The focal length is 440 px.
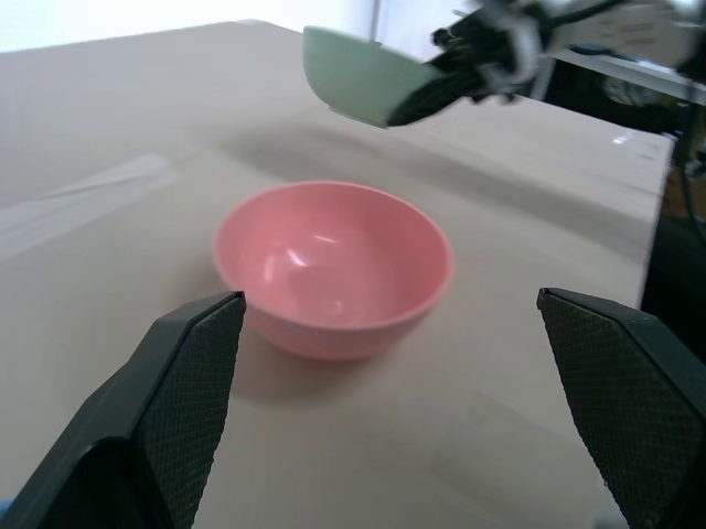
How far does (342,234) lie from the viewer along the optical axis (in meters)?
0.316

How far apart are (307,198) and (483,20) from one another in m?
0.192

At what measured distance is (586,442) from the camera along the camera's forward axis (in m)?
0.083

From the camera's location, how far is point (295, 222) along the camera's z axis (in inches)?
11.90

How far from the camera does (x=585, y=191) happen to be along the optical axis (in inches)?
17.78

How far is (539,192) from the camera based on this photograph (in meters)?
0.439

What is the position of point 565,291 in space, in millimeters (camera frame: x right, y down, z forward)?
(46, 6, 95)

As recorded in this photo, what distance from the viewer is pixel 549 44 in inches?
13.40

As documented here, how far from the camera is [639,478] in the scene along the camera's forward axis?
6.8cm

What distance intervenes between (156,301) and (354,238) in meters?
0.138

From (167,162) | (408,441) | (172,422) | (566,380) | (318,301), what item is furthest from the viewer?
(167,162)

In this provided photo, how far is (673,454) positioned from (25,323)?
1.002 feet

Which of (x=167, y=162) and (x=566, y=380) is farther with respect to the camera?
(x=167, y=162)

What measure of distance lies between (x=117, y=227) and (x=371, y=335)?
0.229 metres

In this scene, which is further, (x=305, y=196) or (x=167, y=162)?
(x=167, y=162)

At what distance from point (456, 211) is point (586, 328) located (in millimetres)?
317

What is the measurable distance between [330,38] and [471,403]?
31.9 cm

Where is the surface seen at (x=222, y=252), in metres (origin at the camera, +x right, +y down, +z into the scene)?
(-0.074, -0.008, 0.248)

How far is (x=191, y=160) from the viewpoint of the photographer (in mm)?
427

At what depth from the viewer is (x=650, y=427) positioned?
0.218 ft

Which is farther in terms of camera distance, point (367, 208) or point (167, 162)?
point (167, 162)

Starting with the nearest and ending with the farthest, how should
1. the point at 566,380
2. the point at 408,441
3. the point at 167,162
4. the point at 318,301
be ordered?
the point at 566,380
the point at 408,441
the point at 318,301
the point at 167,162

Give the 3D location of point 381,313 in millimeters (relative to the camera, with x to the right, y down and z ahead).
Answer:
(17, 29, 270)
